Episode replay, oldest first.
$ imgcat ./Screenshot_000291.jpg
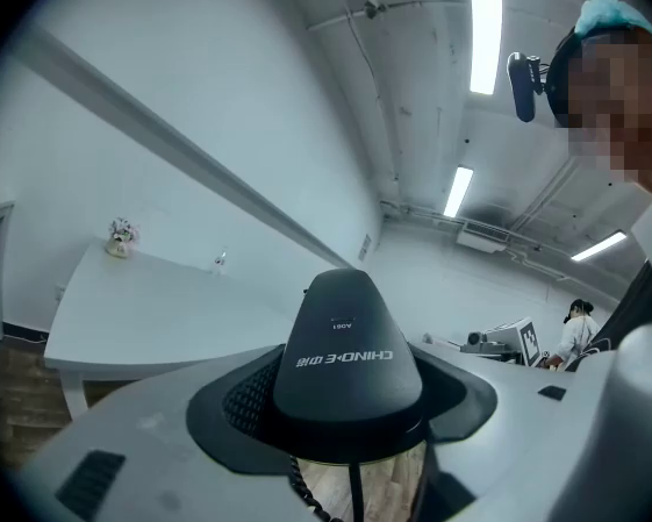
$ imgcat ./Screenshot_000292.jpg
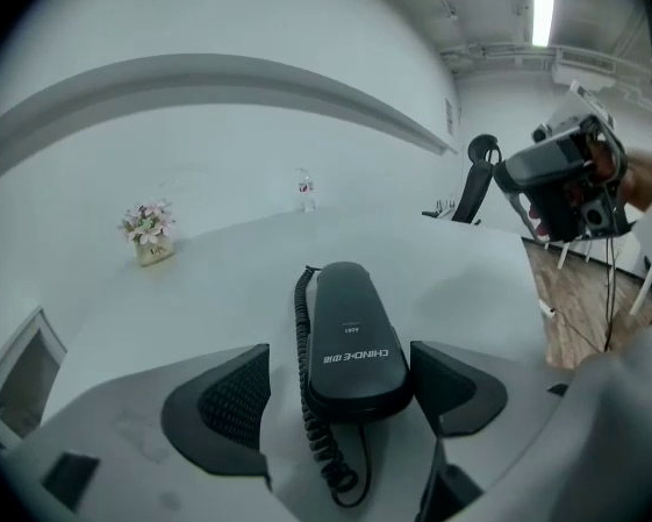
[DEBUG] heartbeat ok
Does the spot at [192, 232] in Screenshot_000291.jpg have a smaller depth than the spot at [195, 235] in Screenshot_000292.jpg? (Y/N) N
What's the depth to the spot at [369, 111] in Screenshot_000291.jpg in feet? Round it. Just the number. 6
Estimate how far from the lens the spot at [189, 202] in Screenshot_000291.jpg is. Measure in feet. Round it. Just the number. 3
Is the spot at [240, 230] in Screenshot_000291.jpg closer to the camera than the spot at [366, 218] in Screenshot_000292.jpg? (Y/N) N
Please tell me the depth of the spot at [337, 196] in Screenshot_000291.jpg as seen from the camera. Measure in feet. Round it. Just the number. 7
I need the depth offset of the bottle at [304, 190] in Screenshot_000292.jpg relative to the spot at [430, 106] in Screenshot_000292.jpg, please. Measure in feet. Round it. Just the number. -2
